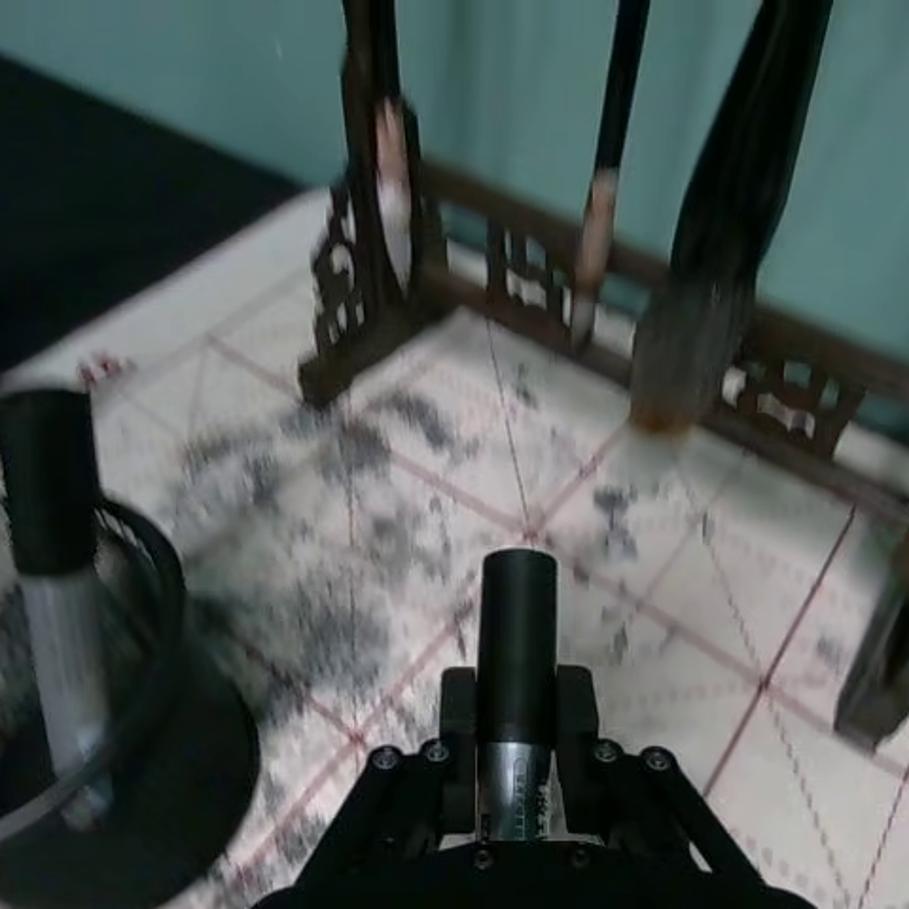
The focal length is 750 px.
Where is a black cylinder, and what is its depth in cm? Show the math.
Pixel: (516, 652)
Edges: (516, 550), (516, 741)
Size in pixels = 741 - 550 = 191 px
Actual size: about 4.0 cm
Distance = focal length * actual size / size in pixels = 750 * 4.0 / 191 = 15.7 cm
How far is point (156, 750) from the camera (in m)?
0.172
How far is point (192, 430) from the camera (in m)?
0.331
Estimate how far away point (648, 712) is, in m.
0.249
